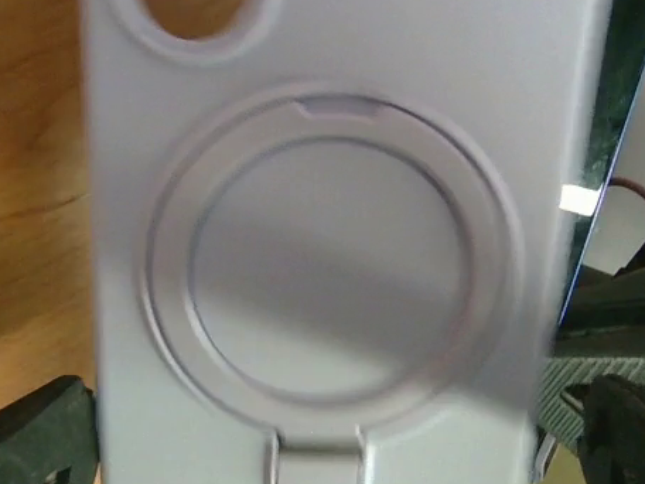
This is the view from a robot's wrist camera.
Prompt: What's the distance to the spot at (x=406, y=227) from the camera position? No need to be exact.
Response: 8 centimeters.

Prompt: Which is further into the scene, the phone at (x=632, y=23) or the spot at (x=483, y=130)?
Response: The phone at (x=632, y=23).

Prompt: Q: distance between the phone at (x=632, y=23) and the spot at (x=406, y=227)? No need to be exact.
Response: 6 centimeters.

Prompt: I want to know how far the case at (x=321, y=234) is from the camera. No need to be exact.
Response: 8 centimeters.

